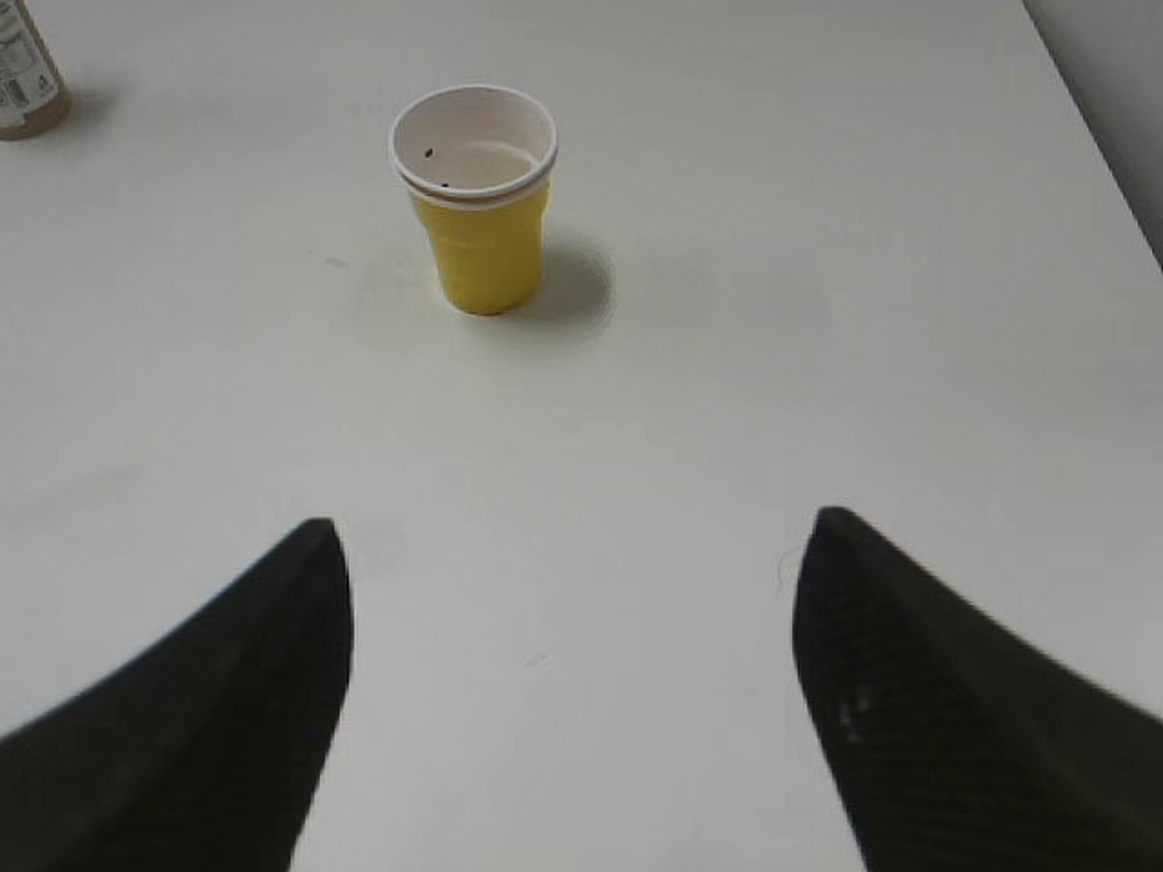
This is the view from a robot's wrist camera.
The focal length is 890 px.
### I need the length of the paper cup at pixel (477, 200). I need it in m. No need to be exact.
0.10 m.

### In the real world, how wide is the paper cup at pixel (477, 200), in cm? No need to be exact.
6 cm.

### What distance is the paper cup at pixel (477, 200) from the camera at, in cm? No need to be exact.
35 cm.

